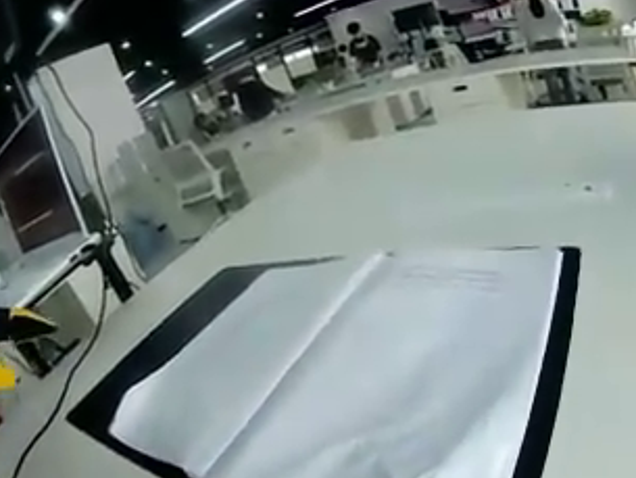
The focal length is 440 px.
Of the spot at pixel 147,366 and the spot at pixel 30,42, the lower depth value goes to the spot at pixel 147,366.
Of the spot at pixel 453,90 and the spot at pixel 144,255, the lower depth value goes to the spot at pixel 453,90.
Of the spot at pixel 338,397 and the spot at pixel 51,103, the lower depth value goes to the spot at pixel 338,397.
From where the picture was taken, the spot at pixel 576,276 is about 1.1 ft away.
A string stretched from the spot at pixel 453,90 to the spot at pixel 51,103 would measure 12.7 ft.
